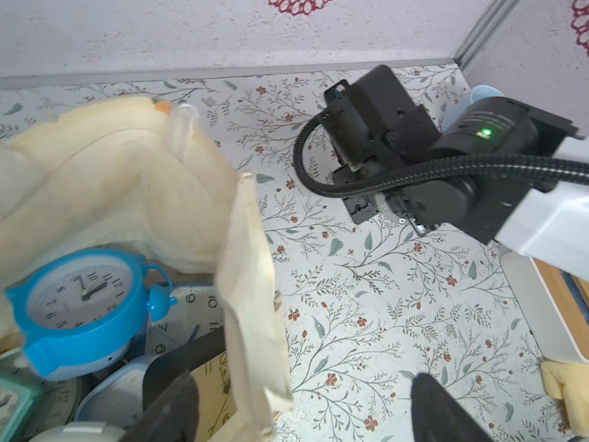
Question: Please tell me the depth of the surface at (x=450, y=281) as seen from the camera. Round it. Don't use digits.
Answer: Forty-nine centimetres.

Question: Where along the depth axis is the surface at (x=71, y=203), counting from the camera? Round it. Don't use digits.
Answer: Twenty-six centimetres.

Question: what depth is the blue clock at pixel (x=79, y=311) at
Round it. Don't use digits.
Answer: Thirty centimetres.

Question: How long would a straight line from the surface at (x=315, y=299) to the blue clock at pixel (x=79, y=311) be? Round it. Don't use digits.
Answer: Twenty-eight centimetres.

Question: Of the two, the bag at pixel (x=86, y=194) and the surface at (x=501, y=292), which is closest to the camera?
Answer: The bag at pixel (x=86, y=194).

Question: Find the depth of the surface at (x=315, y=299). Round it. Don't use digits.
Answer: Forty-five centimetres.

